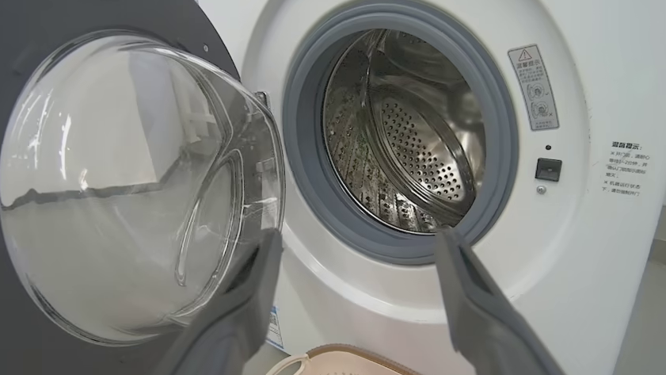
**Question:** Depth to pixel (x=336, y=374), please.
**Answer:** 606 mm

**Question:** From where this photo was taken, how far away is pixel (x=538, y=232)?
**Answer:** 396 mm

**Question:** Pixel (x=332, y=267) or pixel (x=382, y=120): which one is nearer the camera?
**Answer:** pixel (x=332, y=267)

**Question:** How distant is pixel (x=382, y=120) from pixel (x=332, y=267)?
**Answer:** 344 mm

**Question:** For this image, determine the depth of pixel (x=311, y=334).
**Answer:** 677 mm

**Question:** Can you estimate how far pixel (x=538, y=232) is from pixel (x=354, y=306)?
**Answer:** 290 mm

